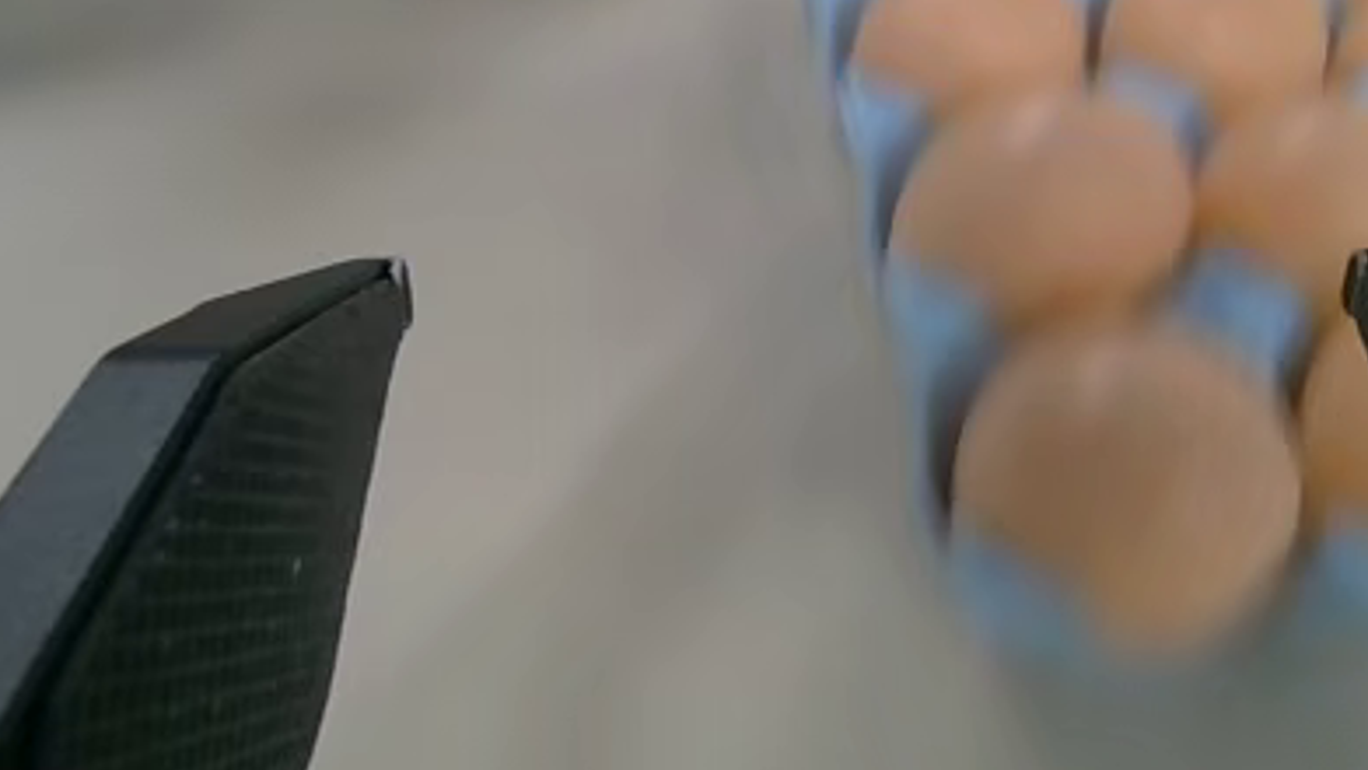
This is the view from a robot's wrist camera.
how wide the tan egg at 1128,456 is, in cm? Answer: 4.0 centimeters
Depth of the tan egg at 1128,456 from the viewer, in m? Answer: 0.161 meters
